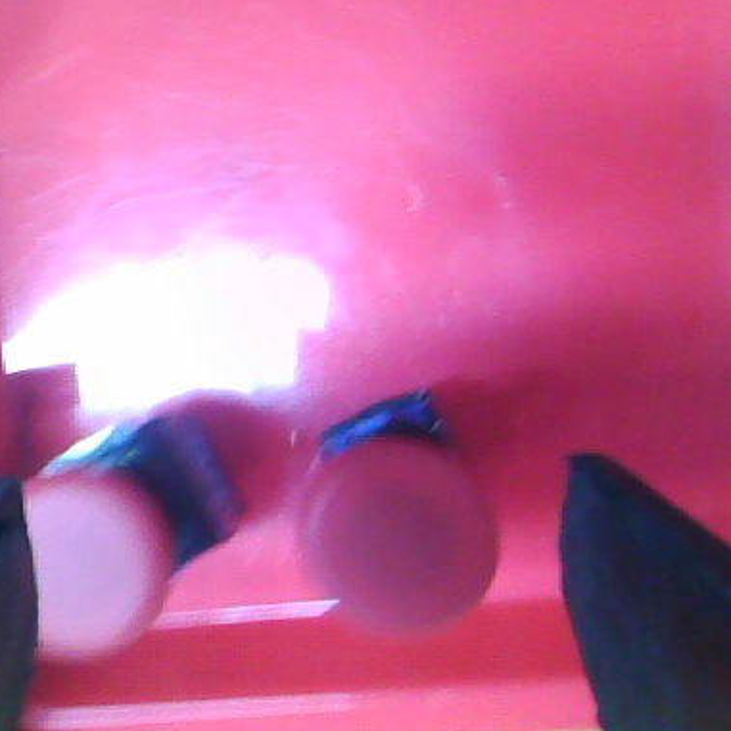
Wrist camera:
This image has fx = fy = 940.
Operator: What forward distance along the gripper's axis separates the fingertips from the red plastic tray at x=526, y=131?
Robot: 14.7 cm.
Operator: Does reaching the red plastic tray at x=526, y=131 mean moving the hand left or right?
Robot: Right.
